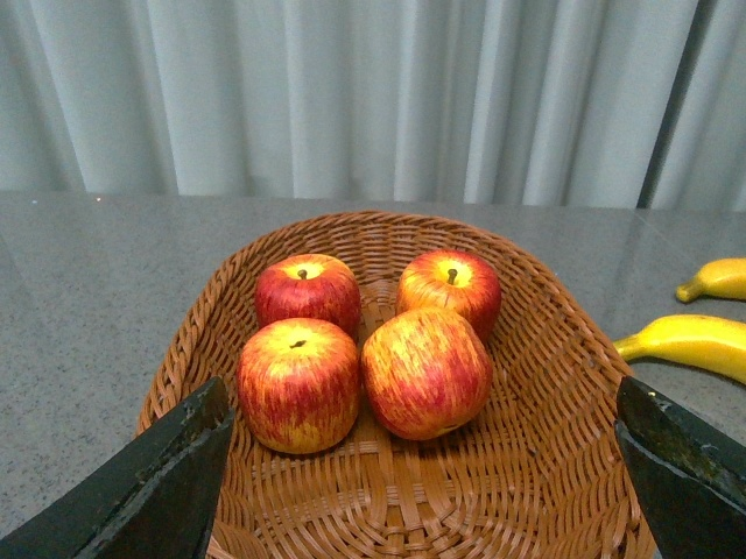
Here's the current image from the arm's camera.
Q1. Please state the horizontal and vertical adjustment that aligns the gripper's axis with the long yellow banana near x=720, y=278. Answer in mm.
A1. You'd move 311 millimeters to the right and 136 millimeters down.

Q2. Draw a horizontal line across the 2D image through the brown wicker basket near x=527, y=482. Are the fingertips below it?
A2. No.

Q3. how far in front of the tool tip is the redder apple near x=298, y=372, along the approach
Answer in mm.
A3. About 98 millimeters along the axis.

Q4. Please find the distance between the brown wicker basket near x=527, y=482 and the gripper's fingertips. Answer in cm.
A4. 17.6 centimeters away.

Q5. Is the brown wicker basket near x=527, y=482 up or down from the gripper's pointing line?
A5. Go down.

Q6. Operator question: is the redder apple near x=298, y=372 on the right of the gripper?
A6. No.

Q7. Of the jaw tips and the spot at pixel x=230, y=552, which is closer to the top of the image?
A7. The jaw tips are nearer the top of the image than the spot at pixel x=230, y=552.

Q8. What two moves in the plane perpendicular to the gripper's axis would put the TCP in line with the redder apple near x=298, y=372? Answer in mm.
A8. In the gripper's own frame, pointing the fingers straight at the redder apple near x=298, y=372 calls for a shift of 45 millimeters to the left and 80 millimeters down.

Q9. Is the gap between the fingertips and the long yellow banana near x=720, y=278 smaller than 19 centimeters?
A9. No.

